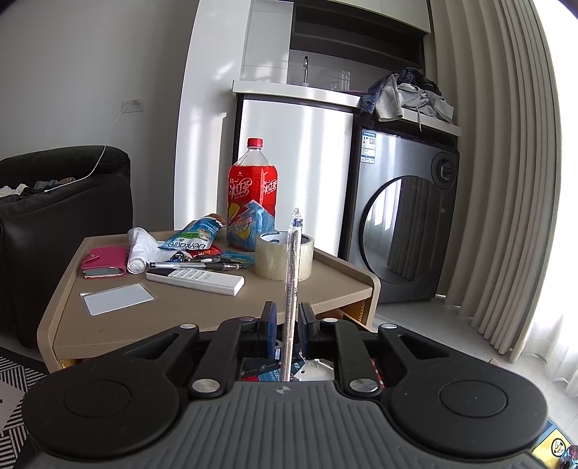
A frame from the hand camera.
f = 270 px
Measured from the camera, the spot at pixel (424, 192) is 112.7 cm away.
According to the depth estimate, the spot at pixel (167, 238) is 54.9 cm from the camera.
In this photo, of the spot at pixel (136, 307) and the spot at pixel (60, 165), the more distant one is the spot at pixel (60, 165).
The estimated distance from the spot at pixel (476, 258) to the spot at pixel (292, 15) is 166.7 cm.
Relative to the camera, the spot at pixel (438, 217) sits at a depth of 117.6 cm.
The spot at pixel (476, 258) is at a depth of 107.8 cm.
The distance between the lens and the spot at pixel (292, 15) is 116.8 cm.
